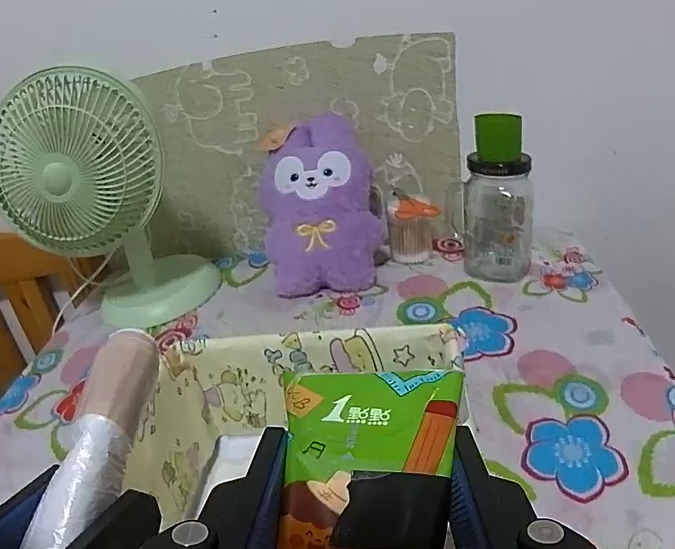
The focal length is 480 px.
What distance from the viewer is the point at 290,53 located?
0.575 metres

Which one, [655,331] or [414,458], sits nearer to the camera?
[414,458]

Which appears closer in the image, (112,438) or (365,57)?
(112,438)

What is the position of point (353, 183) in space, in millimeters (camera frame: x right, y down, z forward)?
(18, -105, 555)

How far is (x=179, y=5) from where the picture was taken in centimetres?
54.8

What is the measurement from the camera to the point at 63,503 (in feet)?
0.334

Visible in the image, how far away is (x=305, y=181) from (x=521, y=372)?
31.8 centimetres

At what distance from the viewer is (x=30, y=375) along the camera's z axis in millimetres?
494

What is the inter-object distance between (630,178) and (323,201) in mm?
445

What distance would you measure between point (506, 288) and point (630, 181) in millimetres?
292

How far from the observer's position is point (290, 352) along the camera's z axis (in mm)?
314

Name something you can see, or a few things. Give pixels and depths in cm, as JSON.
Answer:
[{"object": "box", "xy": [244, 387], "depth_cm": 32.7}]

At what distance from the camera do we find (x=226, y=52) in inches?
22.78

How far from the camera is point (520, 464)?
0.304 m

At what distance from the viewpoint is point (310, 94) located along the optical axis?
0.599m

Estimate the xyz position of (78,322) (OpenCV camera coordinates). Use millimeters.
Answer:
(-355, 58, 592)

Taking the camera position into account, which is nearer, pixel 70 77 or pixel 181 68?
pixel 70 77

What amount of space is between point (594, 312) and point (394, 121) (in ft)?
1.124
